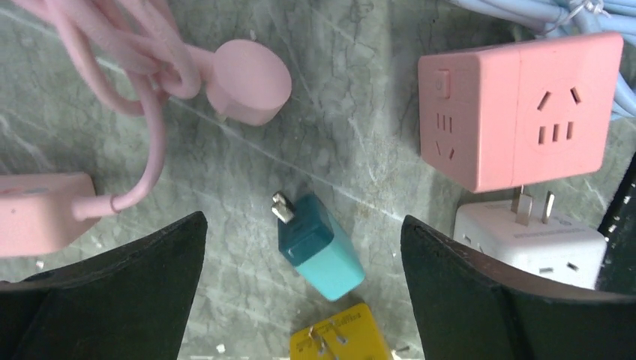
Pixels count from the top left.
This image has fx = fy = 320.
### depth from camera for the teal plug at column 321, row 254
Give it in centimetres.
Approximately 16.0 centimetres.

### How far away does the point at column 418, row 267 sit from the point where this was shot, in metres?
Approximately 0.122 metres.

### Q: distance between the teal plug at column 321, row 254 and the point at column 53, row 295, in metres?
Approximately 0.112 metres.

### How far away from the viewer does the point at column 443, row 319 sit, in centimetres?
Approximately 9.8 centimetres.

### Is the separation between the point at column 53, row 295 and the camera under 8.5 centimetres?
Yes.

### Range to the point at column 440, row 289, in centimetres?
Approximately 10.1 centimetres.

